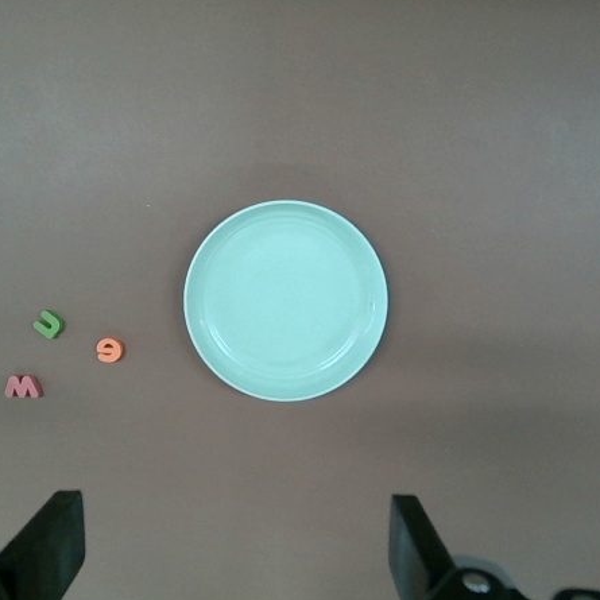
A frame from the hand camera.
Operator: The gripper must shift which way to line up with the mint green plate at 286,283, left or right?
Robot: Right, as far as I can tell.
